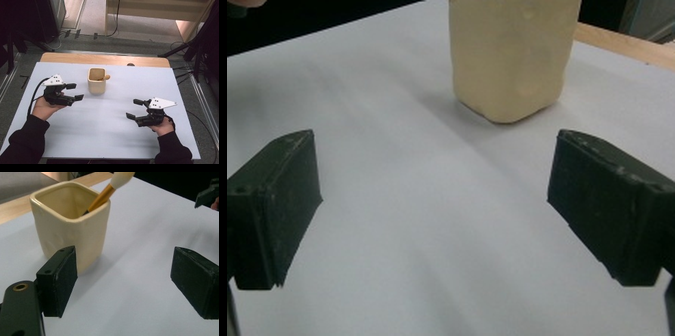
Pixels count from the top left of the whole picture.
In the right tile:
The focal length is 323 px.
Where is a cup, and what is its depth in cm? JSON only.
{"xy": [511, 46], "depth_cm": 23.3}
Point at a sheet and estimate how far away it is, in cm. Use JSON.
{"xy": [413, 228], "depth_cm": 21.5}
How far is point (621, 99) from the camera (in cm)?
29.8
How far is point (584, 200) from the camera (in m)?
0.09
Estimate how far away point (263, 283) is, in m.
0.08
